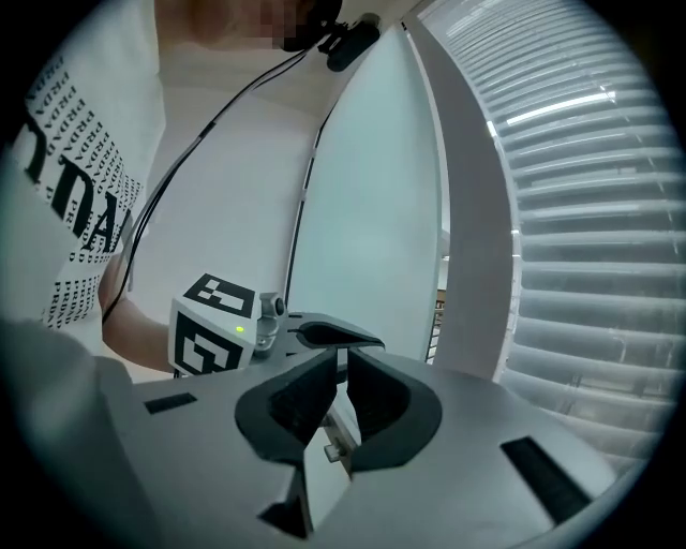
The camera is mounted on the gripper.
<question>What distance separates the point at (286, 142) from the camera? Answer in millimetres.</question>
<answer>839 mm.</answer>
<question>is the point at (288, 146) closer than 600 mm to the camera
(Y/N)</question>
<answer>N.</answer>
<question>Measure how much further back the point at (247, 139) is relative to the point at (358, 355). Answer in millimetres.</question>
<answer>651 mm.</answer>
<question>What distance separates the point at (323, 372) from the camera? Answer in millimetres.</question>
<answer>86 mm.</answer>
<question>Tell me the distance from the viewpoint to the point at (303, 371). Answer in millimetres.</question>
<answer>74 mm.</answer>
